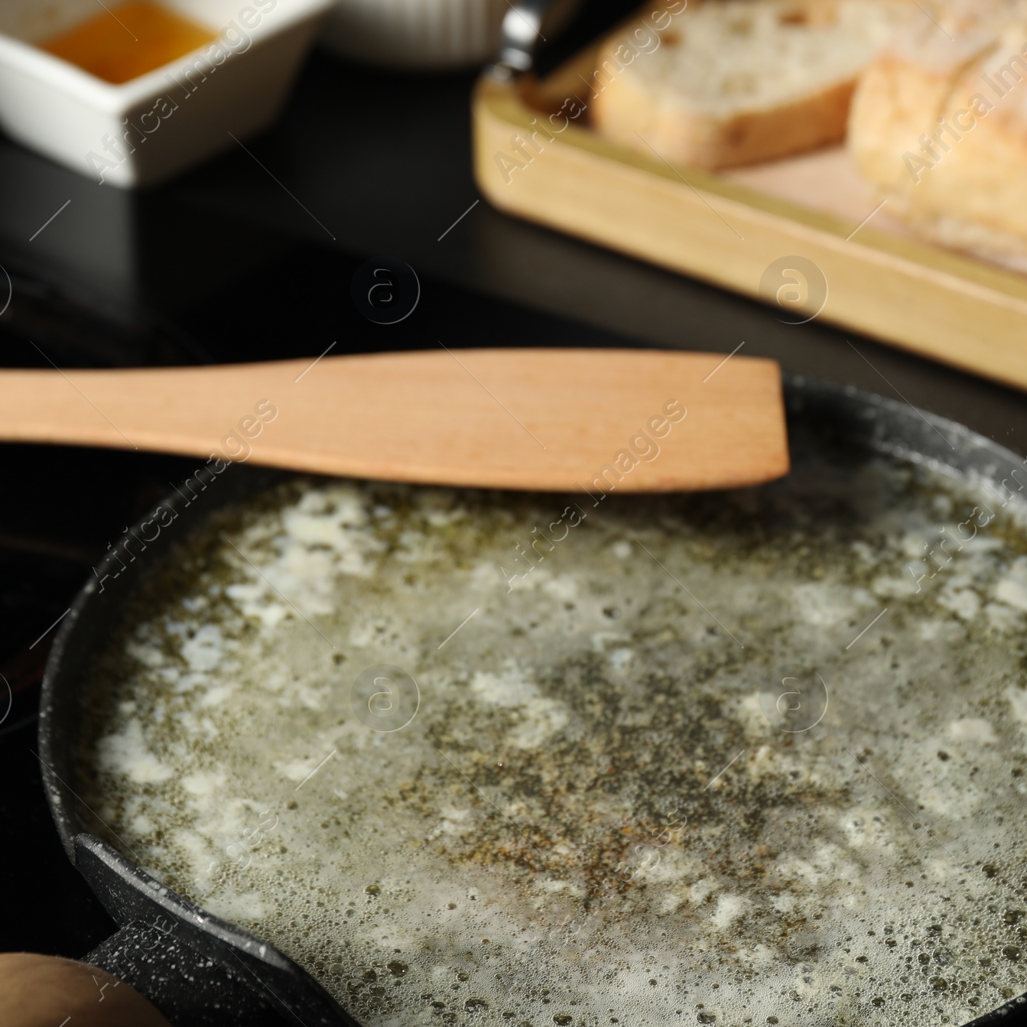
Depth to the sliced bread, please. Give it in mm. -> 692 mm.
